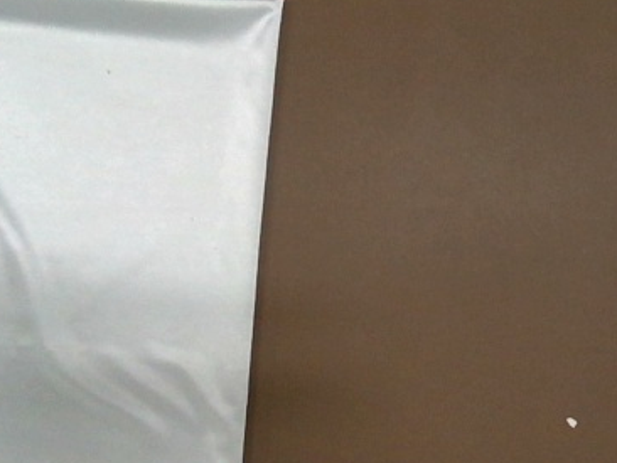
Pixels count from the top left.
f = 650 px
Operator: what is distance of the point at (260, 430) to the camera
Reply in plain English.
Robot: Its depth is about 59.7cm.
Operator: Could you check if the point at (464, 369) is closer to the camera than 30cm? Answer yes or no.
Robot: no
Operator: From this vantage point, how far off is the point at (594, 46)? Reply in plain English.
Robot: The depth is 57.3cm.
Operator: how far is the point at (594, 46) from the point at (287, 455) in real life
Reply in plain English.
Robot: approx 46.4cm
